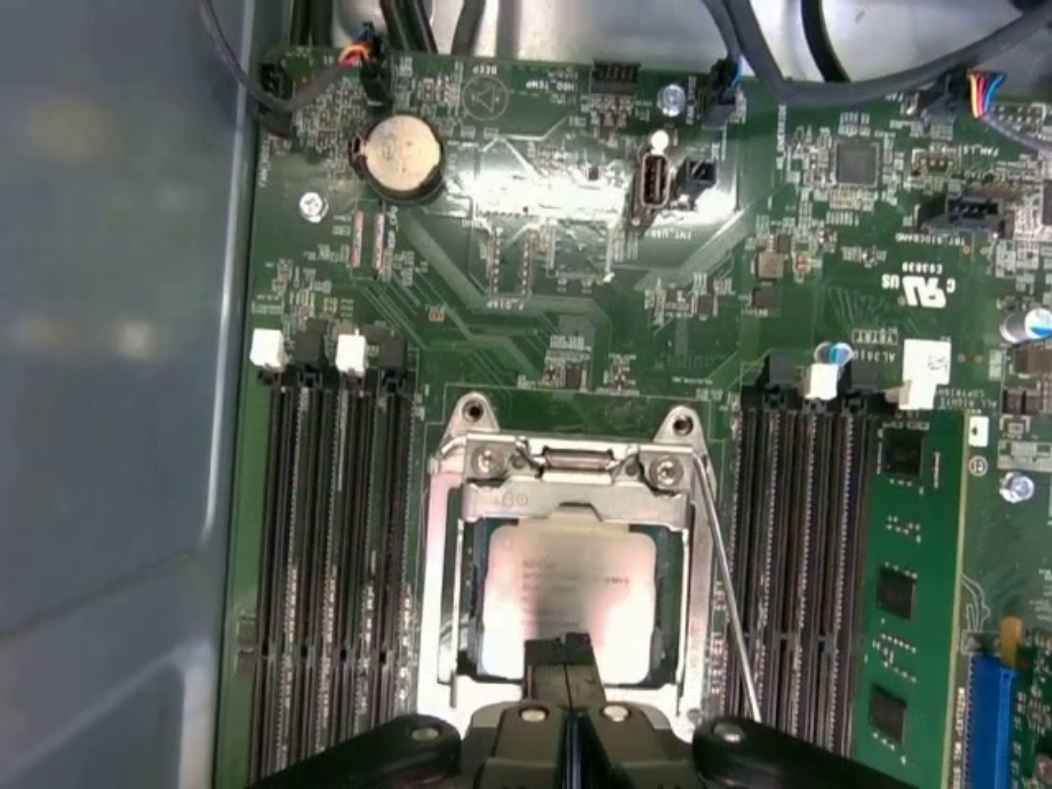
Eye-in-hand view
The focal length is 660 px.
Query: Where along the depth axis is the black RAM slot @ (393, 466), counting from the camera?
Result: Approx. 0.17 metres.
